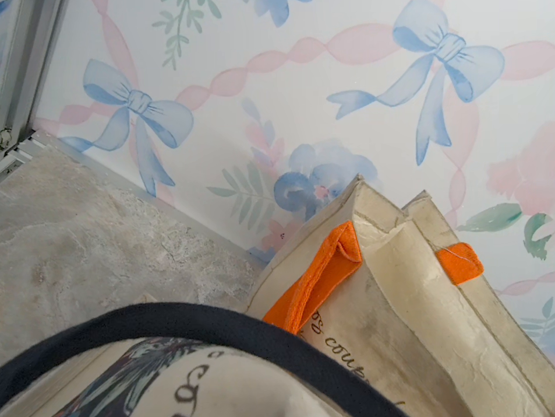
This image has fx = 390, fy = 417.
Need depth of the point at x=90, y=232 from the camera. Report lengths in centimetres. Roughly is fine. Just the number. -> 46
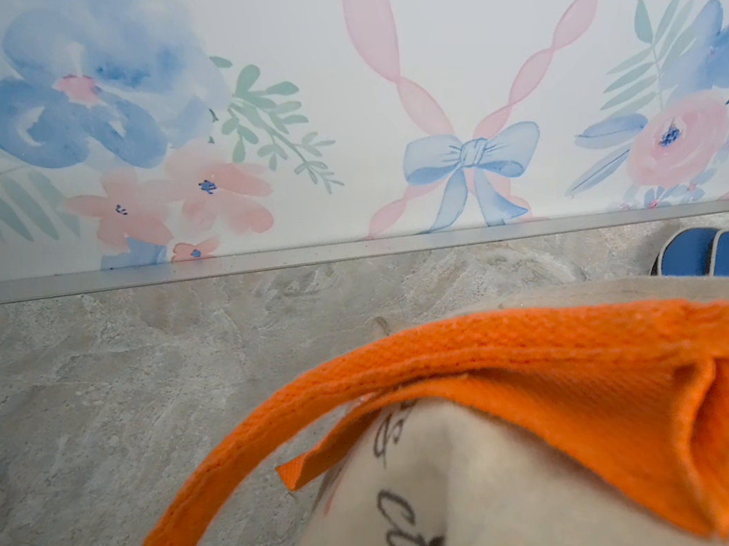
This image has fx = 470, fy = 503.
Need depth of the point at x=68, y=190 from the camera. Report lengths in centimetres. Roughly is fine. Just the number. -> 40
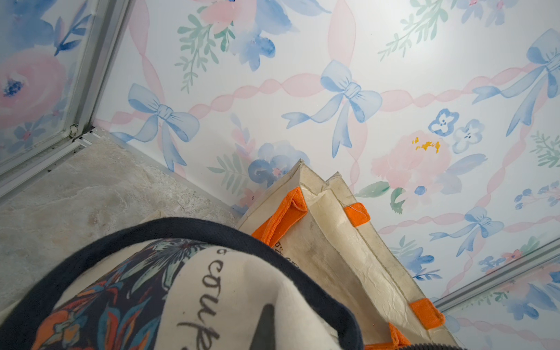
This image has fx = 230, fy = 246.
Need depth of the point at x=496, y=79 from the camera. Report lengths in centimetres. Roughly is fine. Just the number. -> 48
